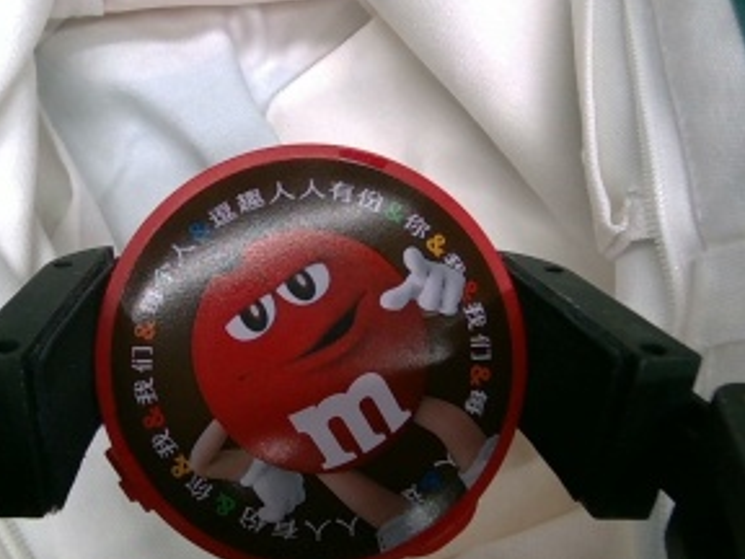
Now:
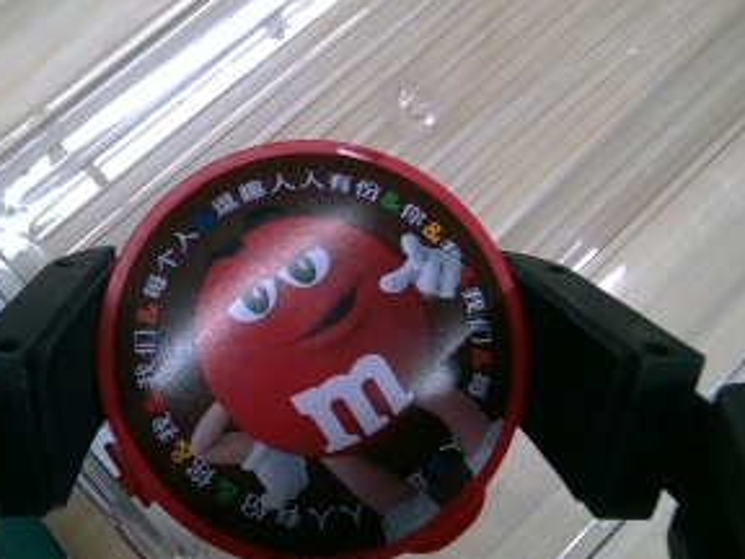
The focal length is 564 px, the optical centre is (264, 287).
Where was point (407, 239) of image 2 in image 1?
moved
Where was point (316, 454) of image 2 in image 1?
moved
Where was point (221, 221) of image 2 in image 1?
moved
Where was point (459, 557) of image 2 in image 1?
out of view
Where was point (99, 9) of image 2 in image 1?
out of view
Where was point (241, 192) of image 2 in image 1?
moved
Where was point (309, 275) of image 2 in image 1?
moved
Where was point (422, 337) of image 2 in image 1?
moved
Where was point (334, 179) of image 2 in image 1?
moved
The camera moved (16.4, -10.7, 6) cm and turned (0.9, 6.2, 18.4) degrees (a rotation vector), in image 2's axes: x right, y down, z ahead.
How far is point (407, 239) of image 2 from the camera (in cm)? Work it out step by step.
Same point in image 1: it moved, so can't triangulate
Depth by eye: about 8.2 cm
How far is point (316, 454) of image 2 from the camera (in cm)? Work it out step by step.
Same point in image 1: it moved, so can't triangulate
Depth by eye: about 7.9 cm
